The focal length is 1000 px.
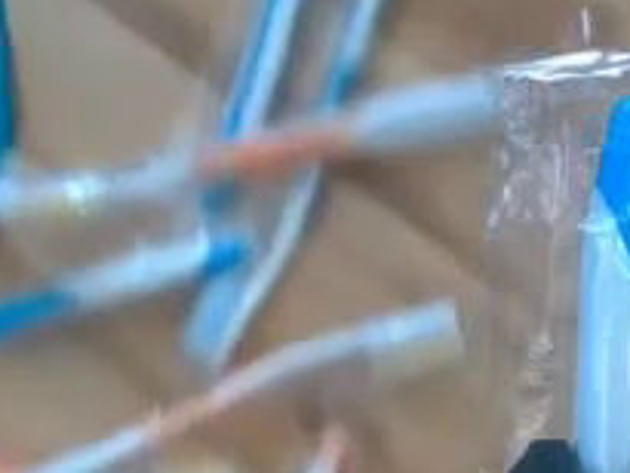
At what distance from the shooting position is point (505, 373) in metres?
0.291

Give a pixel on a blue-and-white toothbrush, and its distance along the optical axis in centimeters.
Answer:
[603, 213], 11.0 centimeters

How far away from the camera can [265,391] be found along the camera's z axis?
0.318m

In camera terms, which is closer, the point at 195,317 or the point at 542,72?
the point at 542,72

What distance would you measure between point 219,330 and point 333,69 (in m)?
0.089

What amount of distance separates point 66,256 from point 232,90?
0.083m

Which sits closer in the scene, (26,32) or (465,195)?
(465,195)

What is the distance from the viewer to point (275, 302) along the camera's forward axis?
324 mm

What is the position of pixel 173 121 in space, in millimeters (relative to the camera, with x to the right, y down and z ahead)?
(-44, -37, 347)

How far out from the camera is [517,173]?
0.960ft

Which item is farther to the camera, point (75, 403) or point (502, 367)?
point (75, 403)

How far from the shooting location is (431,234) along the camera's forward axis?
303 mm

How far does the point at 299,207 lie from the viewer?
32.1cm

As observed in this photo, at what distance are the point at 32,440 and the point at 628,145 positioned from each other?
292 millimetres

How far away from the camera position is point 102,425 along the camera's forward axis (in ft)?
1.149

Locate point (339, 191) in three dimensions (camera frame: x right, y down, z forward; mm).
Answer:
(9, -14, 318)

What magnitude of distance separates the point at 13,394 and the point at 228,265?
97mm

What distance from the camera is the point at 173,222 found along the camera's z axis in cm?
34.2
